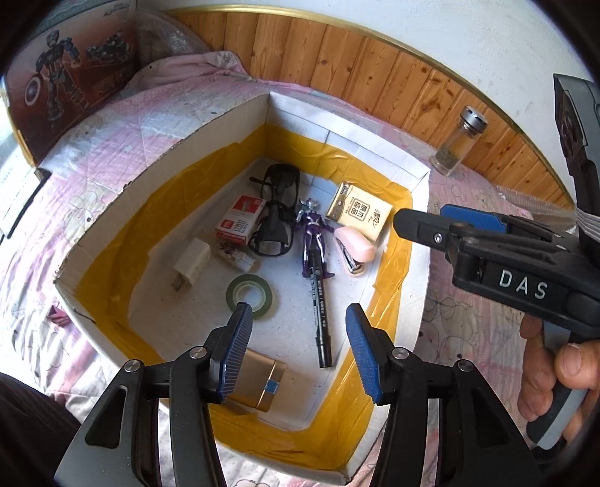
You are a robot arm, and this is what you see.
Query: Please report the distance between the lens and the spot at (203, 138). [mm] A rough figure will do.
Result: Relative to the camera, the spot at (203, 138) sits at a depth of 188 millimetres.
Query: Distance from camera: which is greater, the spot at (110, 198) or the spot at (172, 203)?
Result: Looking at the spot at (110, 198) and the spot at (172, 203), the one further back is the spot at (110, 198).
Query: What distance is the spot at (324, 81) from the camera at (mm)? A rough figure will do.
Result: The camera depth at the spot at (324, 81) is 485 millimetres.
